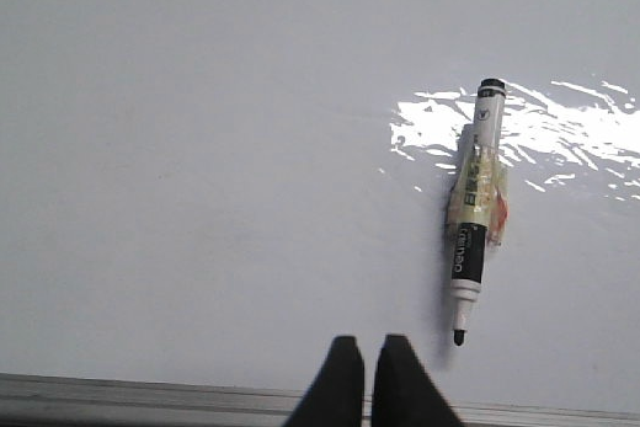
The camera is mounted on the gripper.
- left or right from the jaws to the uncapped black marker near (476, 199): Right.
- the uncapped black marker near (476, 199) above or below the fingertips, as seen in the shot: Above.
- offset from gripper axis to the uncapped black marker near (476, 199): 0.053m to the right, 0.028m down.
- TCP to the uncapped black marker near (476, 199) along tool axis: 0.177m.
